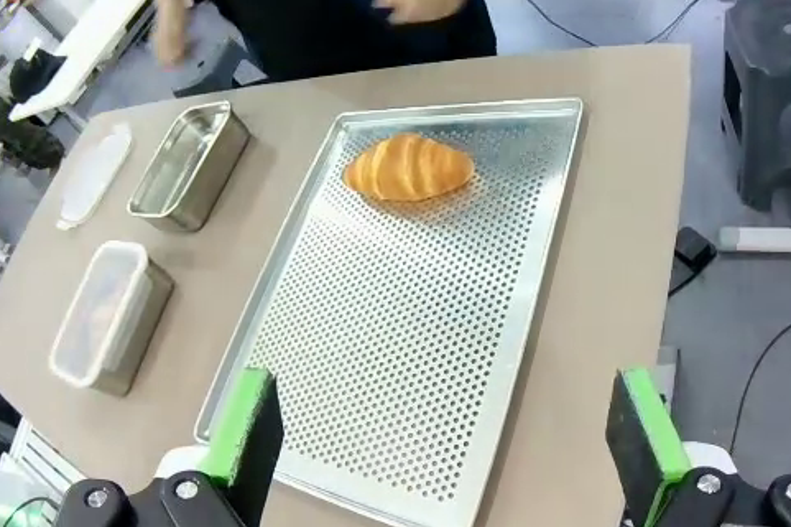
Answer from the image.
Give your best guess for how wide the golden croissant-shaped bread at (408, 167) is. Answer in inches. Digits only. 2.5
